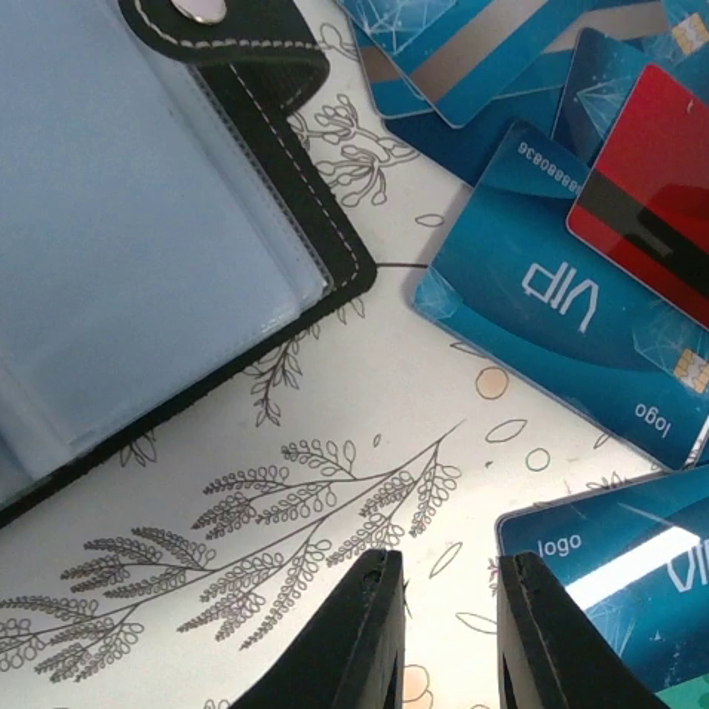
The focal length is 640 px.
Prompt: Which direction, left or right as seen in the image, should the red card seen at x=690, y=211 be nudged to get it closer to the blue VIP card seen at x=519, y=289?
Response: left

Prompt: Someone told to hand over the right one of the blue VIP card seen at x=519, y=289 and the red card seen at x=690, y=211, as seen in this photo, gives the blue VIP card seen at x=519, y=289. Was that wrong?
Response: yes

Prompt: After a vertical flip (top swapped with bottom), which half of the image would the part of the card holder seen at x=79, y=221 be in, right or left?
Response: left

Prompt: Would the horizontal pixel coordinate of the centre be larger than that of the card holder seen at x=79, y=221?
Response: yes

